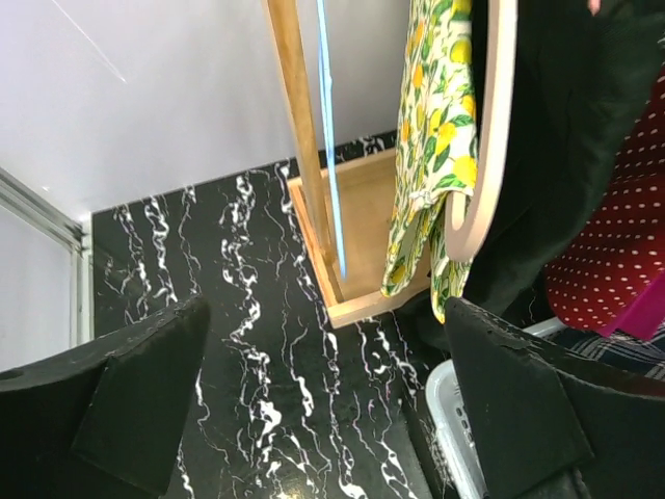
After a vertical flip of this frame, where would the plaid cloth at column 624, row 352 appear: right or left? right
Hit the lemon-print garment at column 437, row 142 sideways toward the farthest side edge of the frame. Which way is that, right or left? left
